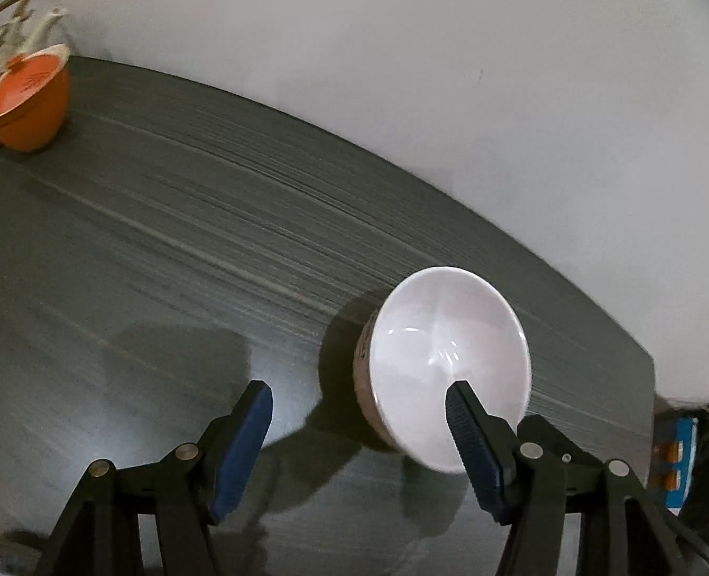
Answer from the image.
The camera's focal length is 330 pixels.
> Locate the white bowl and estimate the distance from the camera (cm).
(441, 360), 22.1 centimeters
> At which pixel can you see the dark wooden table, and how far away, in cm?
(177, 239), 20.1 centimeters
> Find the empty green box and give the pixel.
Not in view.
> Next: the spot at (549, 142) or the spot at (300, 486), which is closer to the camera?
spot at (300, 486)
> Report the depth value at the spot at (210, 215). In cm, please.
21.3
